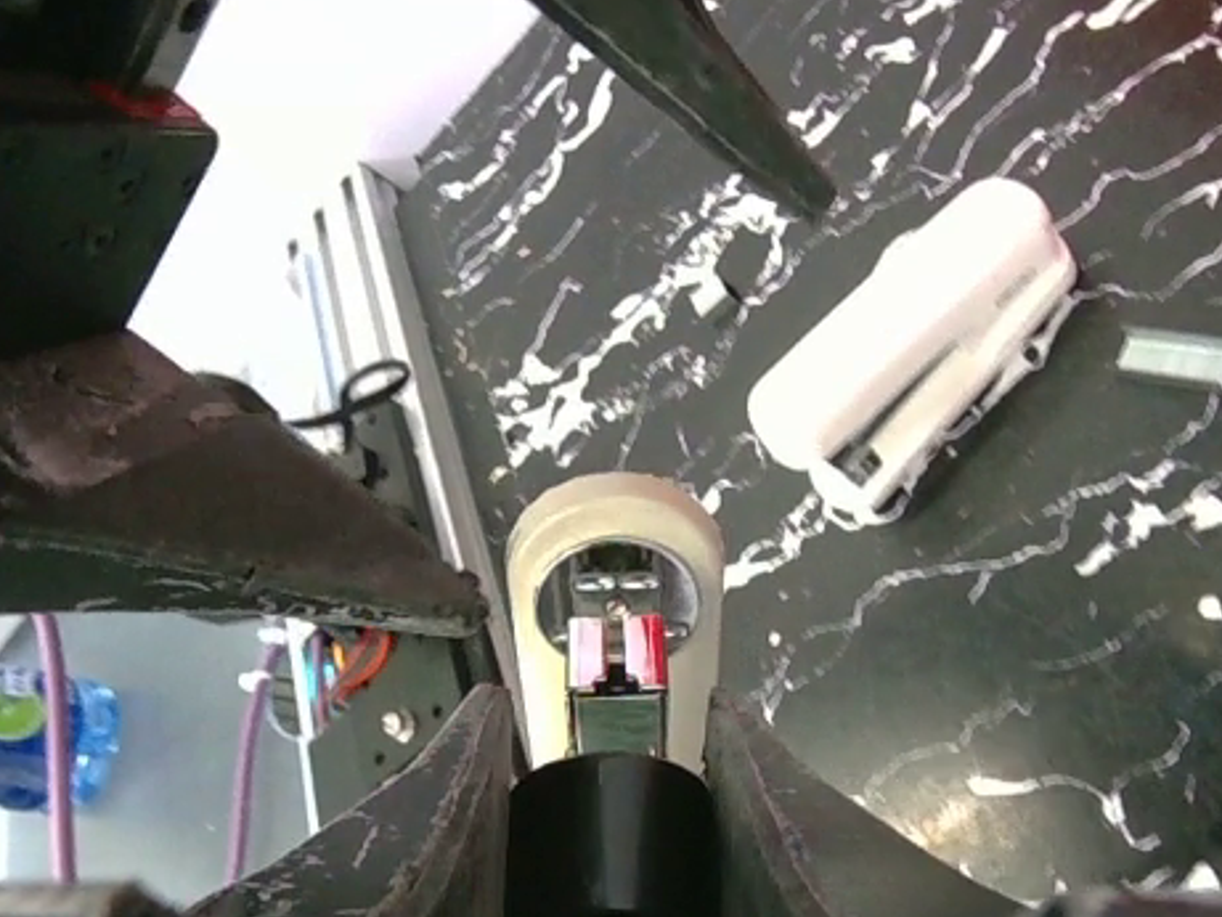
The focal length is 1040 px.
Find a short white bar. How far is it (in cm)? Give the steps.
Pixel: (913, 348)
Edges: (805, 471), (1050, 217)
Size in pixels = √((1050 - 805)² + (471 - 217)²) = 353 px
Actual size ≈ 9.9 cm
Distance = focal length · actual size / size in pixels = 1040 · 9.9 / 353 = 29.2 cm
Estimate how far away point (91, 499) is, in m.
0.141
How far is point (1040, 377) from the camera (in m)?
0.317
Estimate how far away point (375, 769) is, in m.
0.458
